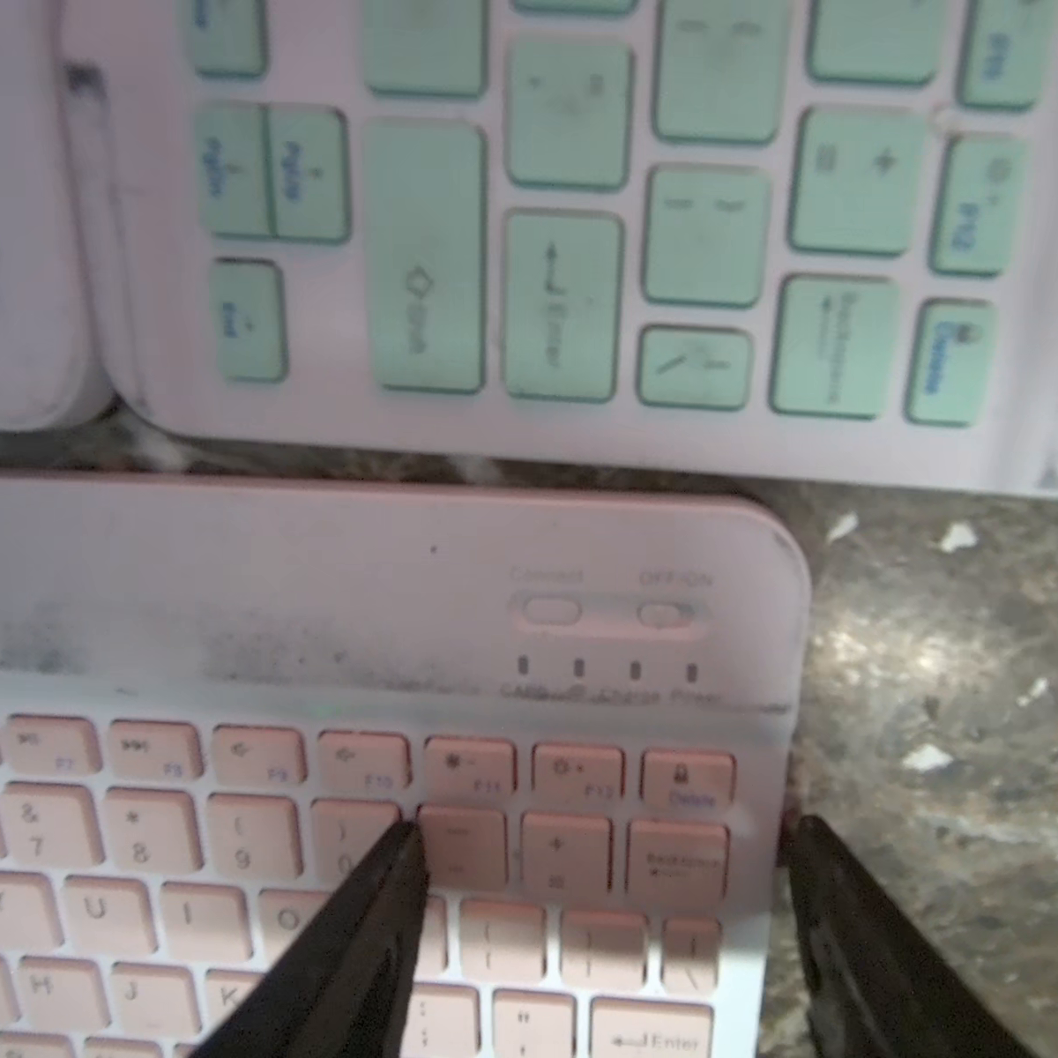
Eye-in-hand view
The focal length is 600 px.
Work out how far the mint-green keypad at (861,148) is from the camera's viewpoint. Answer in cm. The camera is 6.7 centimetres from the mint-green keypad at (861,148).
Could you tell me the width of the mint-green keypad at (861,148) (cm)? It's about 1.4 centimetres across.
